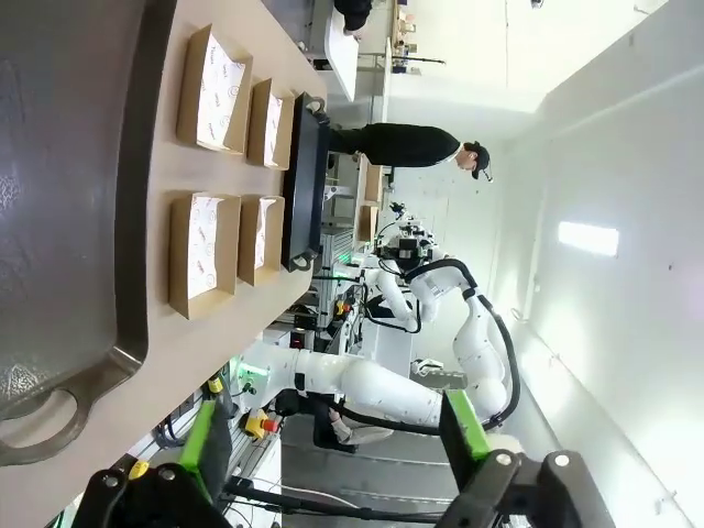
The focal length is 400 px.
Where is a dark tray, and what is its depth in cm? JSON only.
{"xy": [299, 180], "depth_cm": 86.4}
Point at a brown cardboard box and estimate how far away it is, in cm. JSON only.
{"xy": [265, 88], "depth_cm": 58.4}
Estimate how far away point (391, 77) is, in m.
4.081
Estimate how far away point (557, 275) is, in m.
3.338
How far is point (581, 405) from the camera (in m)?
2.633
